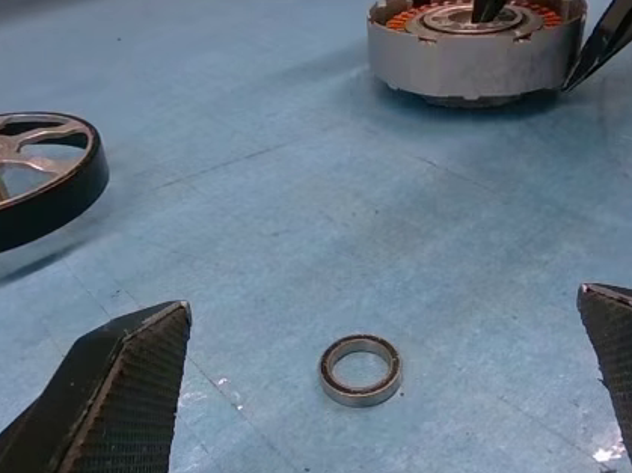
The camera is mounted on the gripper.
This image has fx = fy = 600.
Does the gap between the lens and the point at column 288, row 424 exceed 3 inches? Yes
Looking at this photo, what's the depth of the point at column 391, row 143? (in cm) 24.7 centimeters
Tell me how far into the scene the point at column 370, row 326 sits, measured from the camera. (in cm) 16.7 centimeters
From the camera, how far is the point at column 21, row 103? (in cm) 32.9 centimeters
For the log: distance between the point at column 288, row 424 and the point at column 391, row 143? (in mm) 139 millimeters
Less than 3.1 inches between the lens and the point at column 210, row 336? No
